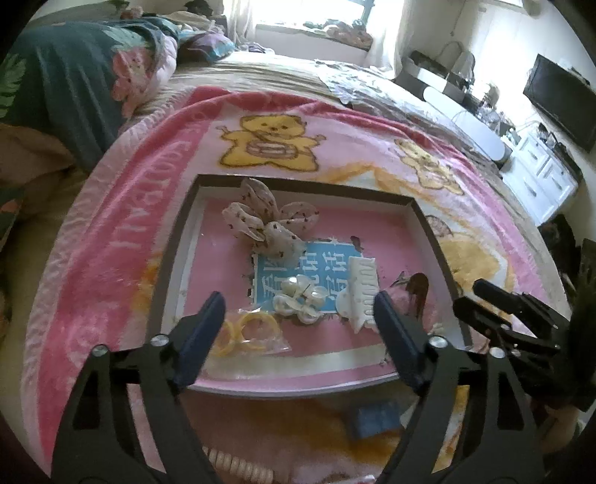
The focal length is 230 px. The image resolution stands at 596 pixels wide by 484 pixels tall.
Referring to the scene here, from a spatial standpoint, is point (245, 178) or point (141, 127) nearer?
point (245, 178)

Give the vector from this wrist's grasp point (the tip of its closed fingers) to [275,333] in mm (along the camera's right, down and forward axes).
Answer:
(-18, 47, 54)

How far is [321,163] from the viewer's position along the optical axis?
1.206 ft

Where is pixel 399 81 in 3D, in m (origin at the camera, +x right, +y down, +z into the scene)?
(1.184, -1.801, 2.007)

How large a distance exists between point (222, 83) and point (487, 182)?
3.113 ft

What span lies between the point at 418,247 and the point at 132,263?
354mm

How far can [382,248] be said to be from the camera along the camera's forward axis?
276 millimetres

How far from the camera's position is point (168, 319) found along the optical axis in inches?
6.56

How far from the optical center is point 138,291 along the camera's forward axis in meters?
0.185

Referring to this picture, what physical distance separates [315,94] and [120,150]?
1.988 ft

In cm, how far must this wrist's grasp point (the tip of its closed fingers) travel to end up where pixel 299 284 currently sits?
6.6

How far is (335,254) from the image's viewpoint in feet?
0.832

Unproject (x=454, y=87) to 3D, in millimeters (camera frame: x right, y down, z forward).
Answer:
(1490, -1427, 1438)

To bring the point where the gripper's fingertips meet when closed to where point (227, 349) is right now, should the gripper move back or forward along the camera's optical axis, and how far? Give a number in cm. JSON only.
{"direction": "forward", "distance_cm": 3.4}

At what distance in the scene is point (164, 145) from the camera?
1.080 feet

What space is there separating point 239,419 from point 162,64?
575 mm

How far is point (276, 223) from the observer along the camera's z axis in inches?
9.17

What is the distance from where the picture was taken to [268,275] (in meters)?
0.224

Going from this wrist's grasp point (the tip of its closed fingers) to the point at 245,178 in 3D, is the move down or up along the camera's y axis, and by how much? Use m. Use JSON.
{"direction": "up", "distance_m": 0.103}

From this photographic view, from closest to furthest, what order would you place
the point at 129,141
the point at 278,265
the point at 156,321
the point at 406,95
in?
the point at 156,321, the point at 278,265, the point at 129,141, the point at 406,95

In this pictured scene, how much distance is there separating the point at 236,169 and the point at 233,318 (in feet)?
0.726

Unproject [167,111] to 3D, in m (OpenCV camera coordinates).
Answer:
(-0.266, -0.259, 0.365)

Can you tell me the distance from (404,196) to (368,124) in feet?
1.047

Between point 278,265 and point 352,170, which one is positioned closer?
point 278,265

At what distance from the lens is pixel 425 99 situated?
1750 mm

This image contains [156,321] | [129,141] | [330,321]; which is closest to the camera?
[156,321]

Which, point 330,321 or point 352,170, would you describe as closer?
point 330,321
